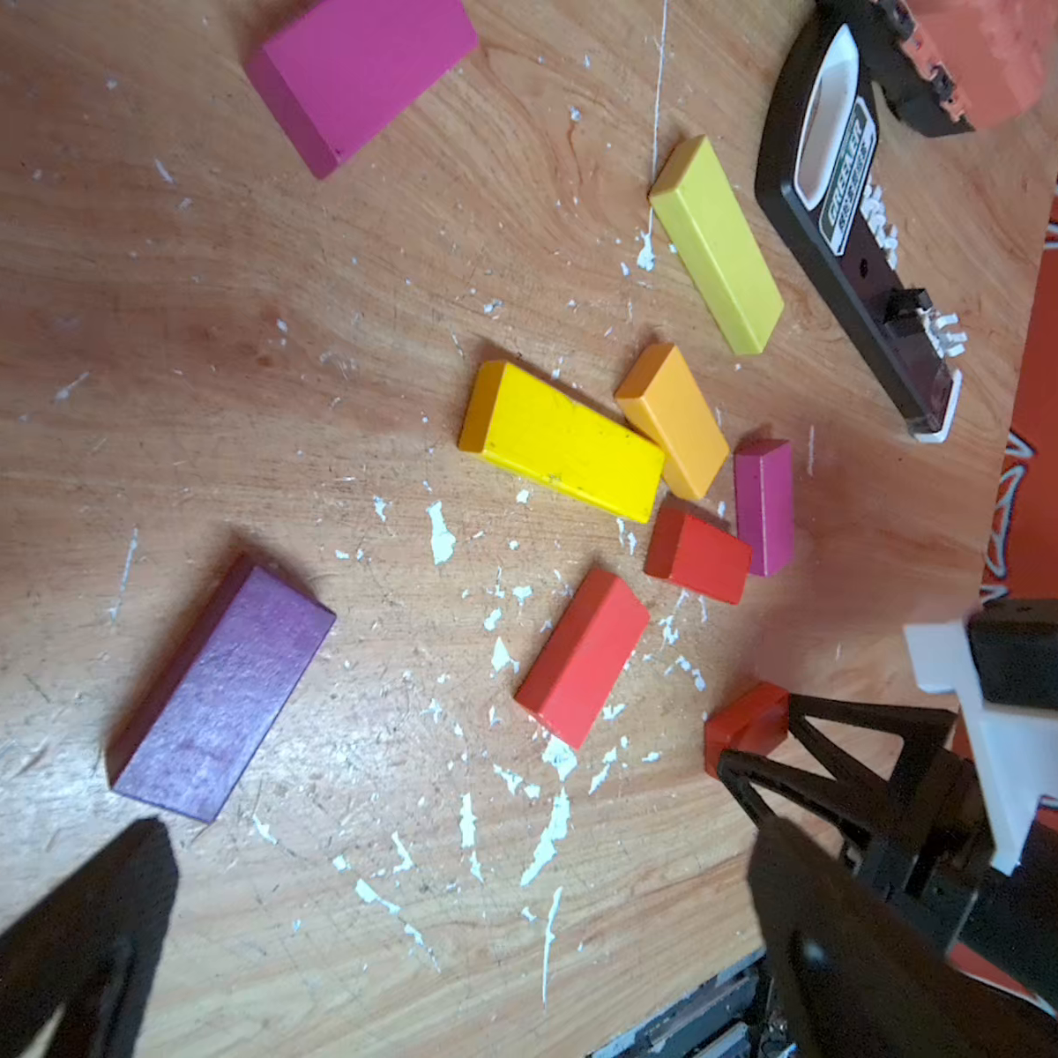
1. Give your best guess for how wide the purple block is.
0.033 m
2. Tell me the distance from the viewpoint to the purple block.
0.150 m
